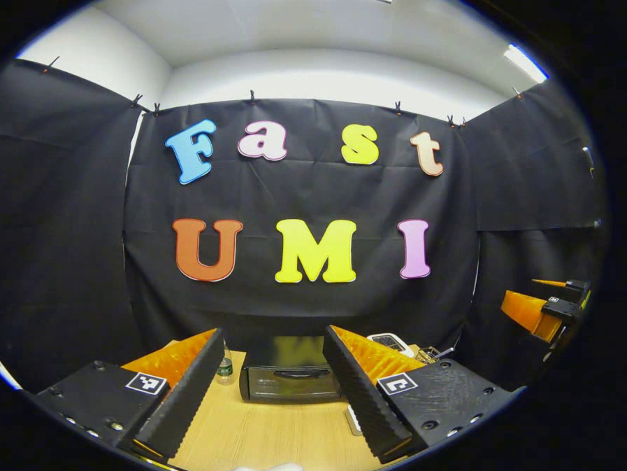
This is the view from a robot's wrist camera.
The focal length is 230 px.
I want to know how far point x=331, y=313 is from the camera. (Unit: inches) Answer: 34.0 inches
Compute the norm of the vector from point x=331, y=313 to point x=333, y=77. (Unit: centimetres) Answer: 142.9 centimetres
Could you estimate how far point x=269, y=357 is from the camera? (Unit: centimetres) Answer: 49.6 centimetres
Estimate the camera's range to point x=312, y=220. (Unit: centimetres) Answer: 93.3 centimetres
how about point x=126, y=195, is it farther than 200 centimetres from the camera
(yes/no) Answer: no
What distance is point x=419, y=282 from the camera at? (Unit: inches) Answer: 36.4 inches
